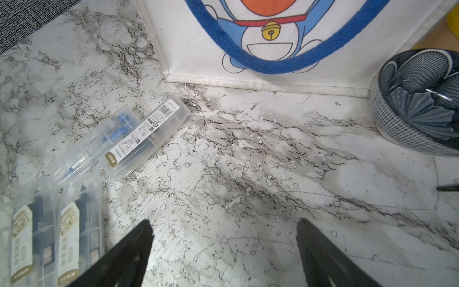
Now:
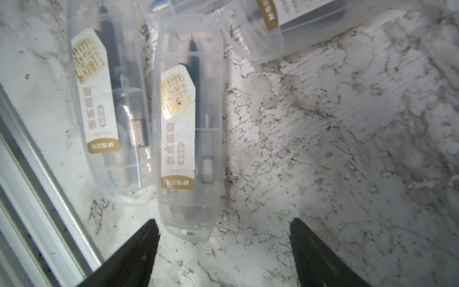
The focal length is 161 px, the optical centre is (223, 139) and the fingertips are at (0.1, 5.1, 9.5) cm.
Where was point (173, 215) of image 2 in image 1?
out of view
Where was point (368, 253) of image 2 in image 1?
[221, 271]
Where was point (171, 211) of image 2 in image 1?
out of view
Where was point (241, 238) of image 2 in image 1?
out of view
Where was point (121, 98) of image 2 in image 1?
[38, 236]
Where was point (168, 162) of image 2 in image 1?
[62, 264]
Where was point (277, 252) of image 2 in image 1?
out of view
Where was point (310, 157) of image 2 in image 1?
[163, 218]
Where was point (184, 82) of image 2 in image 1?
[73, 210]
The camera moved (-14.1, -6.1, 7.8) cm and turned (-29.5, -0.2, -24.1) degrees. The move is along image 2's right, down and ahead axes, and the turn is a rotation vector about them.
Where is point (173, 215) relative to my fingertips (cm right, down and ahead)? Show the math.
Match in image 1: out of view, so can't triangulate
Estimated depth ≈ 10.6 cm
Right of the camera ≈ -3.3 cm
Down from the camera ≈ 4.7 cm
From the fingertips = (right, down, depth) - fingertips = (-3.3, 4.7, 10.6) - (0.1, 5.1, 9.5) = (-3.4, -0.4, 1.1) cm
Between the fingers? maybe
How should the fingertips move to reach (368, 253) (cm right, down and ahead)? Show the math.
Match in image 1: (221, 271)
Lens distortion: small
Corrected for the turn = (221, 271) rotated by (29.5, 0.2, 24.1) degrees = (195, 160)
Shift in x = 195 - 368 = -173 px
Pixels from centre = 195 - 223 = -28 px
Depth = (focal length · move right - pixels from centre · move ahead) / shift = (161 · (-14.1) - (-28) · 7.8) / (-173) = (-2270.1 - (-218.4)) / (-173) = -2051.7 / (-173) = 11.9 cm
Right of the camera ≈ 10.7 cm
Down from the camera ≈ 8.0 cm
From the fingertips = (right, down, depth) - fingertips = (10.7, 8.0, 11.9) - (0.1, 5.1, 9.5) = (10.6, 2.9, 2.4) cm
Between the fingers? no
